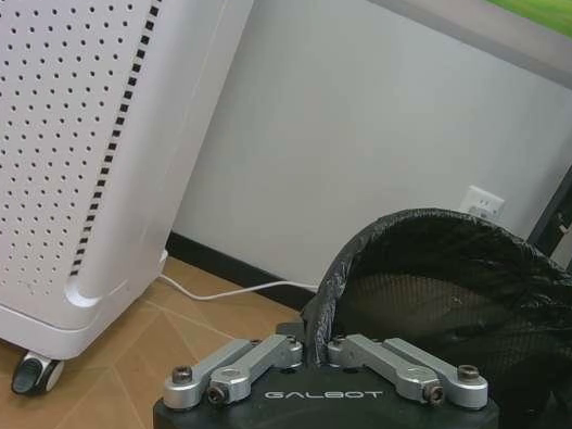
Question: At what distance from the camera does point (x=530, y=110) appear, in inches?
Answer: 35.3 in

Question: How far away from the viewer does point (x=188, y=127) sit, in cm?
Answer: 59.5 cm

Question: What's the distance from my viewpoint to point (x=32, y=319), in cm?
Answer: 49.1 cm

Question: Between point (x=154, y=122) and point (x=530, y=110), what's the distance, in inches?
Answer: 31.2 in

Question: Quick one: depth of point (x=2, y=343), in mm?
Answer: 569 mm

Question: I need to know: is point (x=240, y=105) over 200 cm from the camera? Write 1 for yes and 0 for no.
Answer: 0

